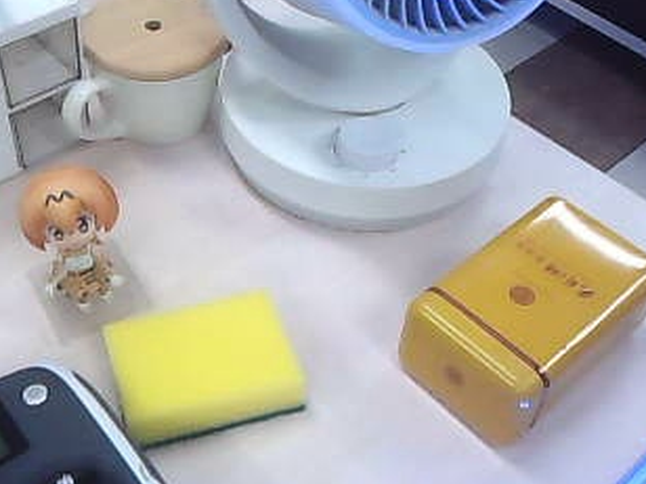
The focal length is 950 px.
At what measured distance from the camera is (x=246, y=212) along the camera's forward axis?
0.655 m

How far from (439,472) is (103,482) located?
0.614ft

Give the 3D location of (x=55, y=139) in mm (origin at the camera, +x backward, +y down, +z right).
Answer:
(-668, -74, -192)

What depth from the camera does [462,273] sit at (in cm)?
55.2

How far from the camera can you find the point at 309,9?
53.0 cm

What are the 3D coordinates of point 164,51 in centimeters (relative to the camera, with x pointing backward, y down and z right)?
(-64.0, -13.1, -10.8)

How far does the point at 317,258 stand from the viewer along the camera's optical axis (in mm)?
632

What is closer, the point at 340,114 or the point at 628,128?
the point at 340,114

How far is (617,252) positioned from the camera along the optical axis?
1.876ft

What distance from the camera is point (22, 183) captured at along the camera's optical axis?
2.152 ft

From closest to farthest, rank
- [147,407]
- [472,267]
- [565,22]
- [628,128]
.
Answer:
[147,407] < [472,267] < [628,128] < [565,22]

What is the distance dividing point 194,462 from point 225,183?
0.715 feet

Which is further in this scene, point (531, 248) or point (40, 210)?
point (531, 248)

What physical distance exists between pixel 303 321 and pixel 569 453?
16.9cm

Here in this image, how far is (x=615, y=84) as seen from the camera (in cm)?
202.7

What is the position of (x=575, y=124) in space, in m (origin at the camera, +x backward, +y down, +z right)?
(-1.931, -0.235, 0.500)

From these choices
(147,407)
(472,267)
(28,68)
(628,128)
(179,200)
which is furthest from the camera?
(628,128)

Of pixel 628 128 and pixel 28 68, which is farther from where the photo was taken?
pixel 628 128

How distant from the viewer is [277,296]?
607 millimetres

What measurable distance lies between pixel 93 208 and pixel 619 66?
5.757 feet

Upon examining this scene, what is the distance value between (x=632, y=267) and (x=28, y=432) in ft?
1.137

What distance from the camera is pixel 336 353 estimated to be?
1.910ft

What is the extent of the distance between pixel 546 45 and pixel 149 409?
1757mm
